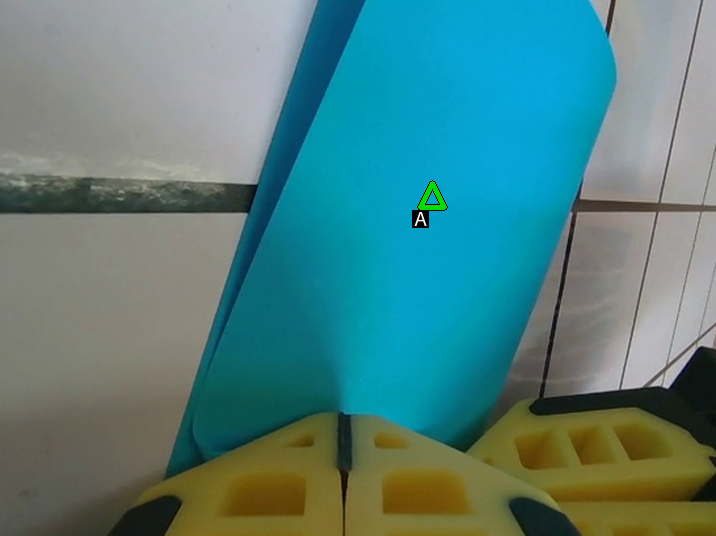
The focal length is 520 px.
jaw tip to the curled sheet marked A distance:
4.8 cm
